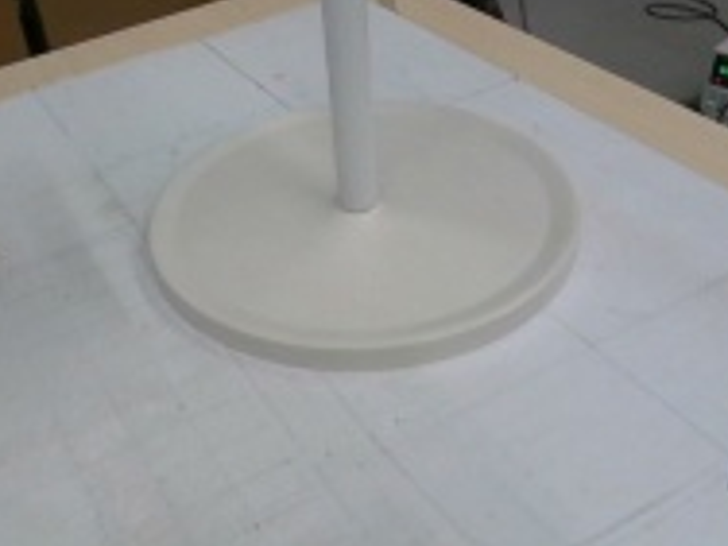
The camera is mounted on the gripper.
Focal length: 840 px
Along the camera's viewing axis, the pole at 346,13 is 35.7 centimetres out.
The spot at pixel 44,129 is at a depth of 52.3 centimetres.
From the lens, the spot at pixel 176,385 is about 34.3 centimetres away.
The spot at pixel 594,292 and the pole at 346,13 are 15.9 centimetres apart.
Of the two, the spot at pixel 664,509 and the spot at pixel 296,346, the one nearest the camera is the spot at pixel 664,509.
